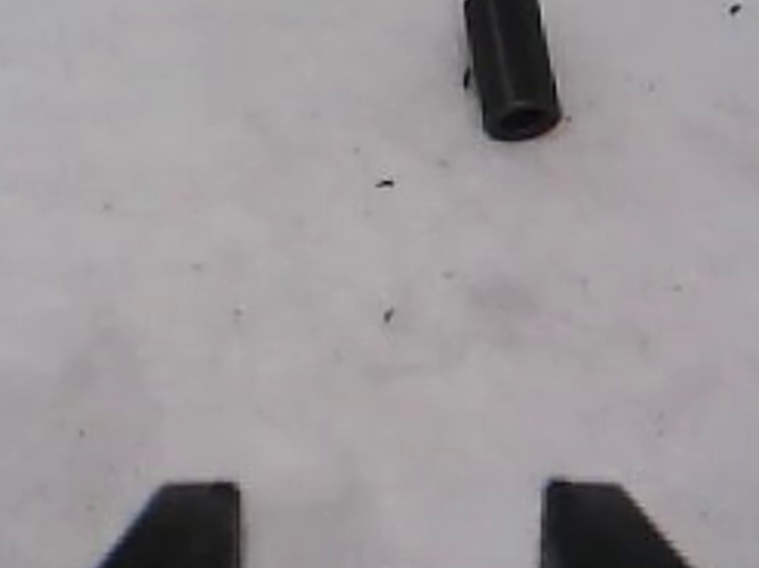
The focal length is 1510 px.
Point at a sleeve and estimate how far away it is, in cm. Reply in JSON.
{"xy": [514, 59], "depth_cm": 33.9}
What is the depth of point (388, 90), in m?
0.347
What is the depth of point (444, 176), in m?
0.339
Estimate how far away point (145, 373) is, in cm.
30.4
